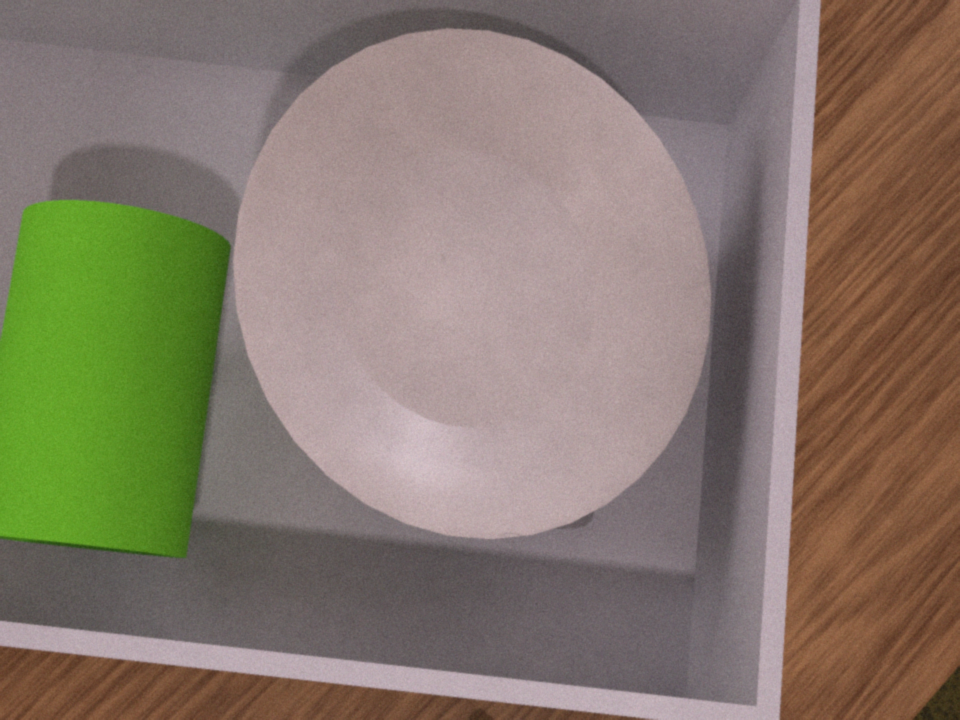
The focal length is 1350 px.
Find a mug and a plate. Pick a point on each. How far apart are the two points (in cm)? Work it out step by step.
Mug: pixel (107, 376), depth ≈ 44.4 cm
Plate: pixel (472, 283), depth ≈ 46.3 cm
Difference in the image plane ≈ 12.4 cm
Depth difference = 46.3 - 44.4 = 1.9 cm
Distance = sqrt(difference in the image plane^2 + depth difference^2) = sqrt(12.4^2 + 1.9^2) = 12.5 cm
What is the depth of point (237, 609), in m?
0.535
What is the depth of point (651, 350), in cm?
47.5
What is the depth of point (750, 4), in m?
0.486
